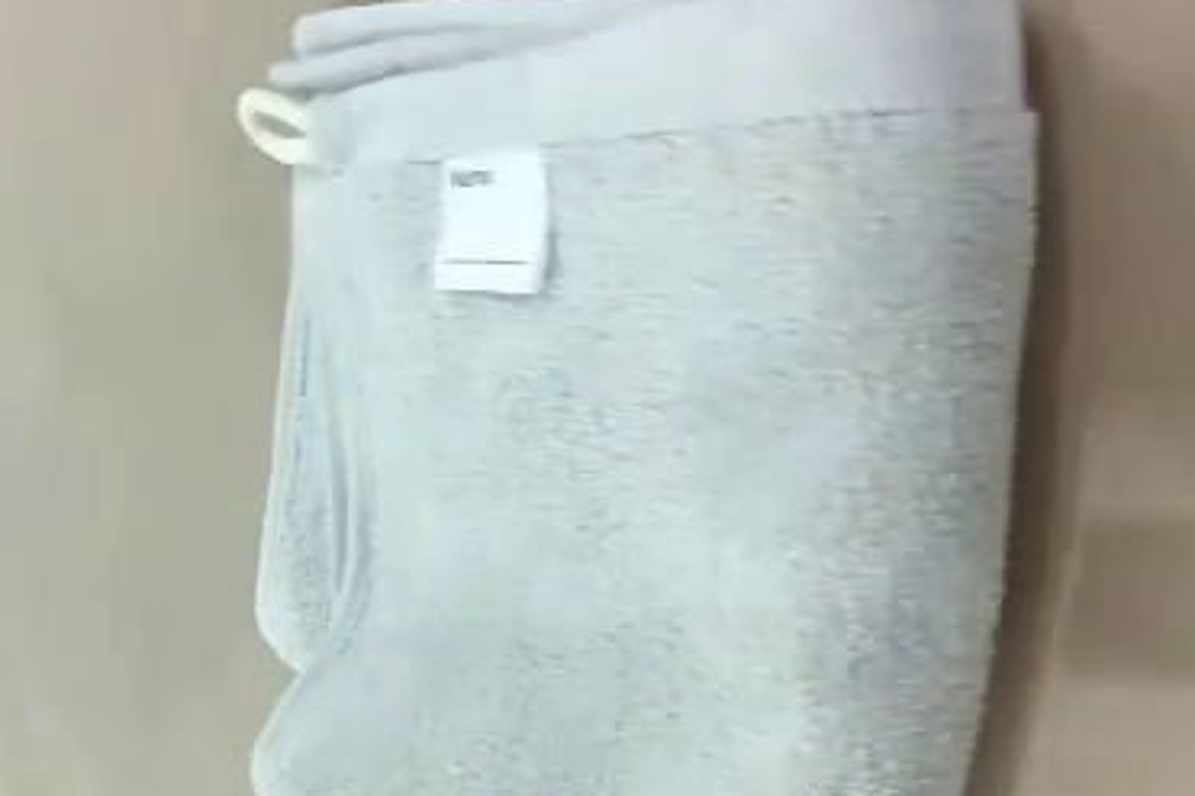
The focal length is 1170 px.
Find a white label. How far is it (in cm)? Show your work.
Position in the image: (494, 227)
Opposite edges: (489, 156), (489, 291)
Apparent size = 291 - 156 = 135 px
True size ~ 2.5 cm
Distance from the camera = focal length * true size / apparent size = 1170 * 2.5 / 135 = 21.7 cm
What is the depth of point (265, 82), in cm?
28.7
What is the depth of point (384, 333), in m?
0.24
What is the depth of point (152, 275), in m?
0.36
